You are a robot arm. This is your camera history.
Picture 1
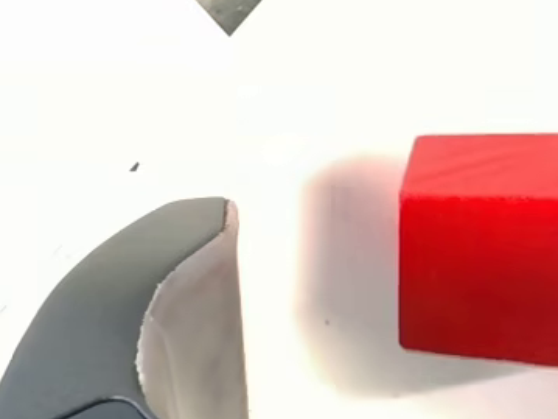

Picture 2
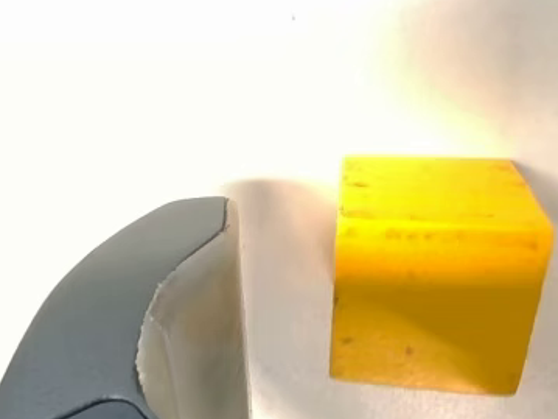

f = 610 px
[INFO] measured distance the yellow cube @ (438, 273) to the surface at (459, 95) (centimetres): 5
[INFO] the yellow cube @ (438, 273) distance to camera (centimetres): 12
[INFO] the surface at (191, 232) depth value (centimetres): 10
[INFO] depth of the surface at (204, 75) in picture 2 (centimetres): 15
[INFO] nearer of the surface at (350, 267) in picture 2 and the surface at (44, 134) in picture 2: surface at (350, 267) in picture 2
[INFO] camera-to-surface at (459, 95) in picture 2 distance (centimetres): 15
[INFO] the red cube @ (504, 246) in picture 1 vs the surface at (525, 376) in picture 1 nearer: red cube @ (504, 246) in picture 1
